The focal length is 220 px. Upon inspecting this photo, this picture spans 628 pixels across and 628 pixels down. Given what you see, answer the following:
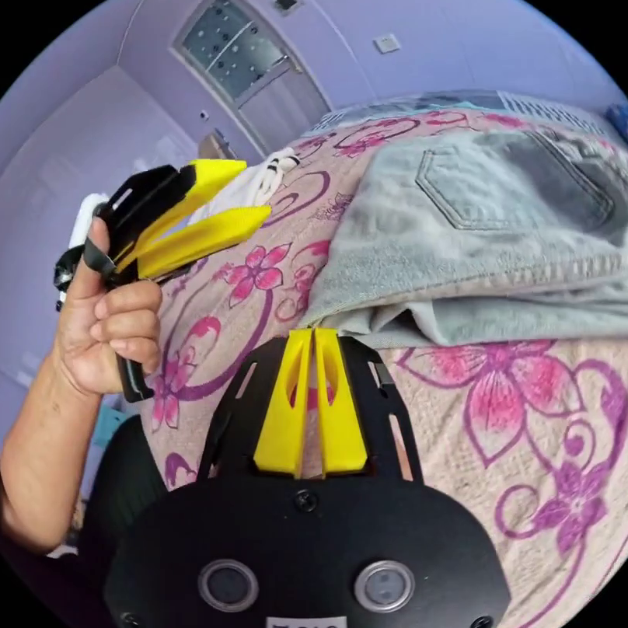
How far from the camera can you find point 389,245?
156 mm

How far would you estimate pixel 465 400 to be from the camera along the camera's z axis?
0.388ft

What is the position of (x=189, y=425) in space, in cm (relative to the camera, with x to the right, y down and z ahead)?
(-15.1, 13.1, 21.6)

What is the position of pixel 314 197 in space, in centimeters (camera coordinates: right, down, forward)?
(0.1, -22.3, 39.1)

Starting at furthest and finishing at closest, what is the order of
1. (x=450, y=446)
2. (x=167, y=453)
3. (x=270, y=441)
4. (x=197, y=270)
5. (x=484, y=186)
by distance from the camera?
(x=197, y=270)
(x=167, y=453)
(x=484, y=186)
(x=450, y=446)
(x=270, y=441)

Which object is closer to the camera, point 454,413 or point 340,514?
point 340,514

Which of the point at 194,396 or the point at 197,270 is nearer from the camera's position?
the point at 194,396

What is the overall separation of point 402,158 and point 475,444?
1.003 feet

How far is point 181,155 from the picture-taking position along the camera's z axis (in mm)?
1833

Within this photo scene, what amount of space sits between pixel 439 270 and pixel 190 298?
429mm

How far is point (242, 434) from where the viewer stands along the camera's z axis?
0.208 feet

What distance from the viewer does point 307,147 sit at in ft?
2.22

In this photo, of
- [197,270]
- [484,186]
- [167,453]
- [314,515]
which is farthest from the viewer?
[197,270]

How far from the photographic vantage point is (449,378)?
0.430ft

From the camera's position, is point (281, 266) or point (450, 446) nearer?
point (450, 446)

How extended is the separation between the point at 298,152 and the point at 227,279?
0.61 metres

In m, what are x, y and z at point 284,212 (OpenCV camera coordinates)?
(-0.058, -0.203, 0.413)

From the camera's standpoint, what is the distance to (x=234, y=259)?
1.315 feet

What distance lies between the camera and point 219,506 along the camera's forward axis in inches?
1.48

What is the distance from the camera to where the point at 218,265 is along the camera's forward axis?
1.401 ft

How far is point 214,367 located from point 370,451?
23.8 centimetres

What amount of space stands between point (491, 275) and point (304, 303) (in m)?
0.17
